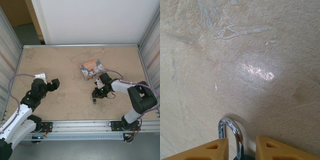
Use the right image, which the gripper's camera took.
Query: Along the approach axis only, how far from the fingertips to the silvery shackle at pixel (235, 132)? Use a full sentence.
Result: Along the gripper's pointing direction, the silvery shackle at pixel (235, 132) lies ahead of the fingertips by 0.007 meters.
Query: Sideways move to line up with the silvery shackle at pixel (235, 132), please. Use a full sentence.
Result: Measured left/right from the fingertips, the silvery shackle at pixel (235, 132) sits 0.006 meters left.
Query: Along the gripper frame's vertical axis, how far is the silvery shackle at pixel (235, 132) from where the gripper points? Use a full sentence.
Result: Seen from the wrist camera, the silvery shackle at pixel (235, 132) sits off the gripper axis vertically, at 0.005 meters up.
